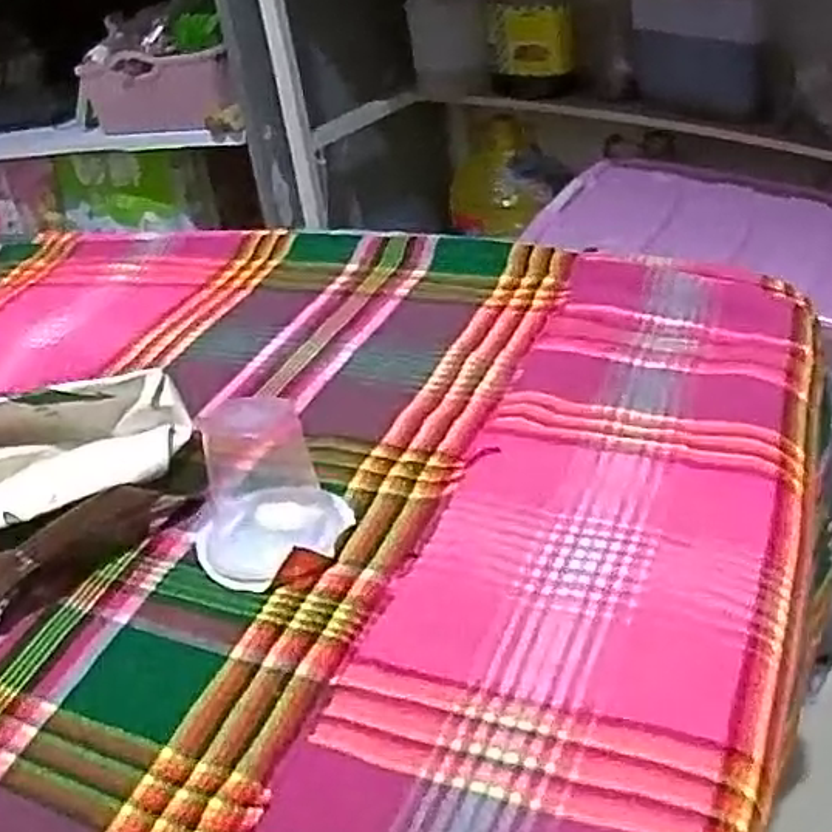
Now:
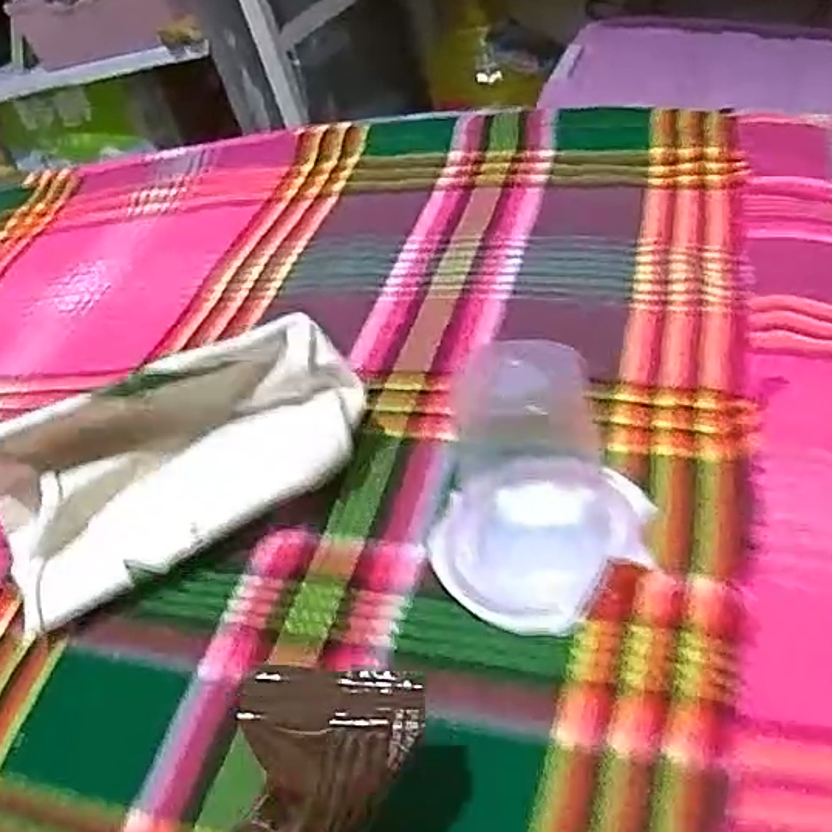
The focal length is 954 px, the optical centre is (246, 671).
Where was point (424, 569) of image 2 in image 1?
[190, 547]
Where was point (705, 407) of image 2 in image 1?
[432, 464]
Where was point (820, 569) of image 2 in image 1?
[461, 573]
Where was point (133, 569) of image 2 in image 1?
[8, 519]
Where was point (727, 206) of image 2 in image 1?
[533, 324]
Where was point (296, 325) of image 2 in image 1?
[152, 376]
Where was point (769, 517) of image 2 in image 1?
[436, 537]
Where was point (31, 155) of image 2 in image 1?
[80, 207]
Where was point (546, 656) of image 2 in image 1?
[246, 606]
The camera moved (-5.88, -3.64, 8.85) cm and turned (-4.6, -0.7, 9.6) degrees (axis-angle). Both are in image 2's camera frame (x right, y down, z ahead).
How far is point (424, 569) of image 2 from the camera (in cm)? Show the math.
In image 1: (190, 547)
Lens distortion: small
Without the rotation = (190, 547) rotated by (4.6, 0.7, -9.6) degrees = (174, 479)
Disparity in x = 174 - 424 = -250 px
Pixels from centre = 174 - 246 = -72 px
Depth = (focal length · move right - pixels from centre · move ahead) / disparity = (954 · (-5.88) - (-72) · 8.85) / (-250) = (-5609.52 - (-637.2)) / (-250) = -4972.32 / (-250) = 19.9 cm
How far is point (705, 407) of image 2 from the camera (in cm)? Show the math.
In image 1: (432, 464)
Lens distortion: too large to triangulate
Estimated depth ≈ 19.8 cm
